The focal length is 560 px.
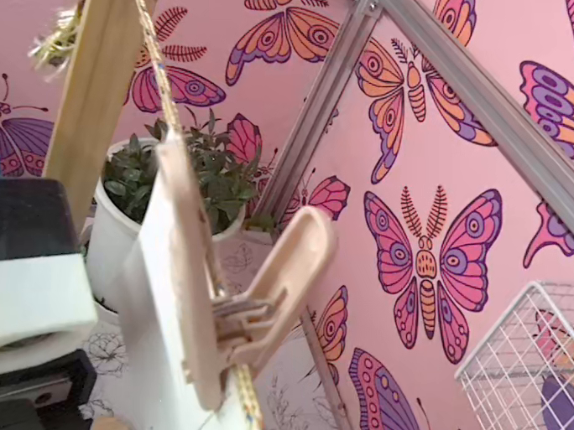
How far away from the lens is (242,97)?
2.662 ft

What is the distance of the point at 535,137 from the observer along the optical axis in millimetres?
475

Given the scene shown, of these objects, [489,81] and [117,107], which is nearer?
[117,107]

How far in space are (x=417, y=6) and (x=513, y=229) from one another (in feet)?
0.901

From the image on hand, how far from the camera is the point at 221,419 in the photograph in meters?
0.143

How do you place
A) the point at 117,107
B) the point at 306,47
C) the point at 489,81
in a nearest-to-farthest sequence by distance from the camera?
the point at 117,107 < the point at 489,81 < the point at 306,47

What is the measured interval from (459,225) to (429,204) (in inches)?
2.12

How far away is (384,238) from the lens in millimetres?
708

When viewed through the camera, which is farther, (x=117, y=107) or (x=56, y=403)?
(x=117, y=107)

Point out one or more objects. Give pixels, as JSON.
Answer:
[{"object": "twine", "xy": [159, 66]}]

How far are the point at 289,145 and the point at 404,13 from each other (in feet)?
0.956

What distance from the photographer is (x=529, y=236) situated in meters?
0.512

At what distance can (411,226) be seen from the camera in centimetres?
66.5

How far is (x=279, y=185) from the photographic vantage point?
0.913 meters

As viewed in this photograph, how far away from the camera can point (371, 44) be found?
76.1 cm

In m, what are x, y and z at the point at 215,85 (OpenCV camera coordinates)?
(-0.091, -0.167, 0.787)

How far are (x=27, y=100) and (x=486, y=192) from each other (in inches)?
21.84

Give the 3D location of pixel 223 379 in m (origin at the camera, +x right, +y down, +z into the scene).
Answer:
(-0.014, 0.036, 0.141)
